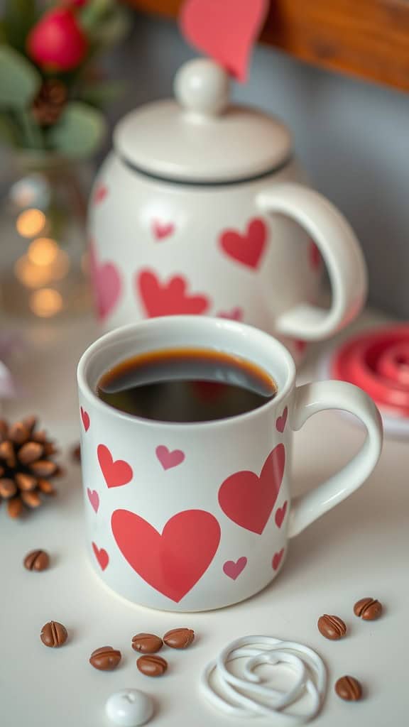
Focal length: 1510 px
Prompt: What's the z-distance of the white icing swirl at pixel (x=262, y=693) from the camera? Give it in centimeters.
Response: I'd estimate 61.0 centimeters.

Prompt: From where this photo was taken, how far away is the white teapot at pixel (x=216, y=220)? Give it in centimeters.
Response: About 75.4 centimeters from the camera.

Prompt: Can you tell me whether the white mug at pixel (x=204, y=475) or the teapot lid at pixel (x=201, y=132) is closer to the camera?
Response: Going with the white mug.

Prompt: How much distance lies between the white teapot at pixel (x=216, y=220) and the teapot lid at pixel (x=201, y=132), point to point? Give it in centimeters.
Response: I get 5.0 centimeters.

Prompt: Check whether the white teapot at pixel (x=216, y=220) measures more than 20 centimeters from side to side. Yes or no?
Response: No

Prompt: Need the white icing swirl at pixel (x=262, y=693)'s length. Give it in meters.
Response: 0.050 meters end to end.

